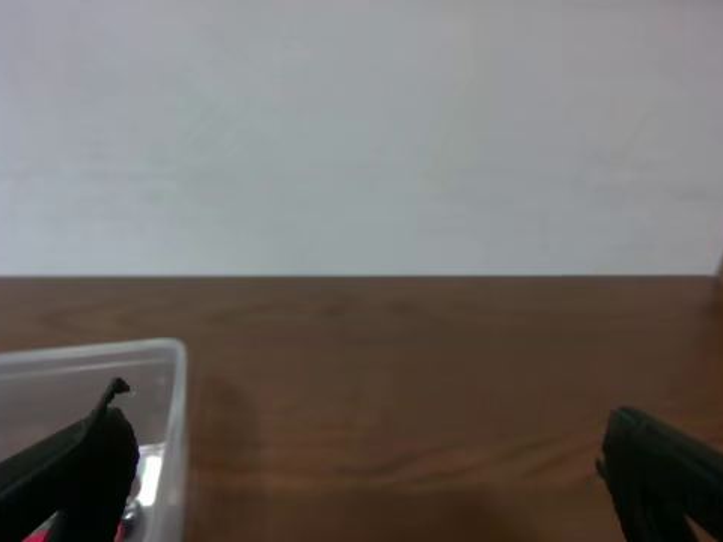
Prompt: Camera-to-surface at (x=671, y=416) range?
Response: Around 17.5 inches.

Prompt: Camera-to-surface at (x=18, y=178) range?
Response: Around 23.4 inches.

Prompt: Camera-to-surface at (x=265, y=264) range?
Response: Around 26.3 inches.

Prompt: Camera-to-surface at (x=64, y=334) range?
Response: Around 21.3 inches.

